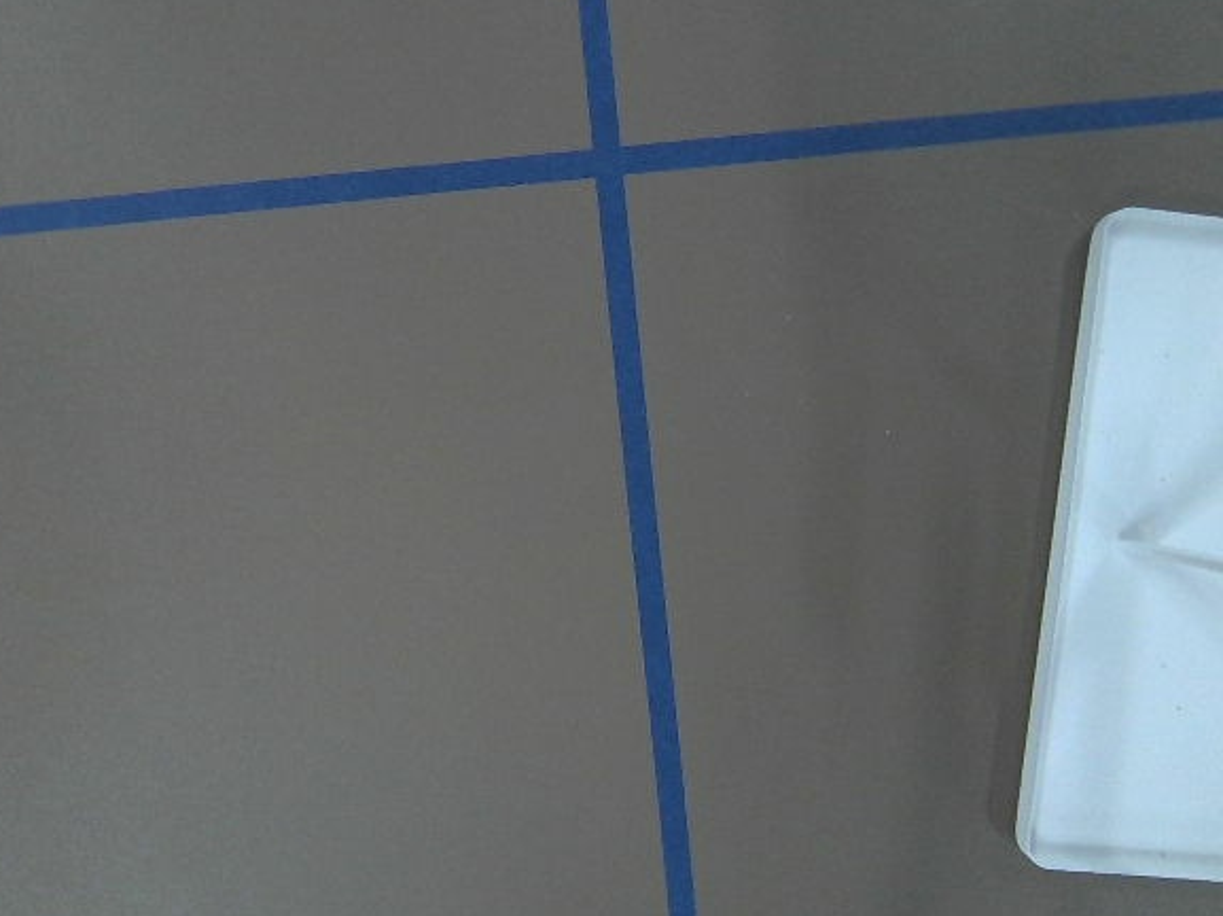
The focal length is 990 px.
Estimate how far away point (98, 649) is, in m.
0.353
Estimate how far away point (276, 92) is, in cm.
34.3
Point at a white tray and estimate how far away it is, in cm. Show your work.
Position in the image: (1122, 787)
Opposite edges: (1120, 213), (1120, 872)
Apparent size = 872 - 213 = 659 px
Real size ≈ 24.3 cm
Depth = focal length × real size / apparent size = 990 × 24.3 / 659 = 36.5 cm
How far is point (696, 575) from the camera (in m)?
0.359
